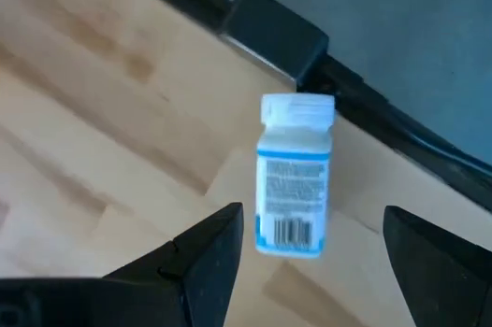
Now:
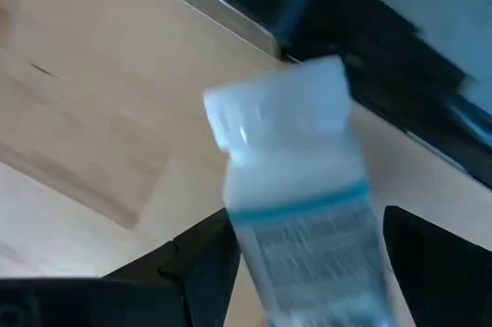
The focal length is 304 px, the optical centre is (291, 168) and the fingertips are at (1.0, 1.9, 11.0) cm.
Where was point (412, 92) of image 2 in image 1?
[379, 115]
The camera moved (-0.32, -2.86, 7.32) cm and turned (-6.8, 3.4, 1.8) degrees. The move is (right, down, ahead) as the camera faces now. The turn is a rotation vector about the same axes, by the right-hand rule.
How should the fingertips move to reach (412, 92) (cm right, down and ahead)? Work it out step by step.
In image 1: (379, 115)
Lens distortion: small
Without the rotation = (379, 115) rotated by (6.8, -3.4, -1.8) degrees = (360, 75)
Parallax in x = 360 - 412 = -52 px
Pixels from centre = 360 - 291 = 69 px
Depth = (focal length · move right - pixels from centre · move ahead) / parallax = (304 · (-0.32) - 69 · 7.32) / (-52) = (-97.28 - 505.08) / (-52) = -602.36 / (-52) = 11.6 cm
Right of the camera = (x - centre x) · depth / focal length = (412 - 291) · 11.6 / 304 = 4.6 cm
Down from the camera = (y - centre y) · depth / focal length = (92 - 168) · 11.6 / 304 = -2.9 cm
Offset = (right, down, depth) - fingertips = (4.6, -2.9, 11.6) - (1.0, 1.9, 11.0) = (3.6, -4.8, 0.6) cm
Between the fingers? no
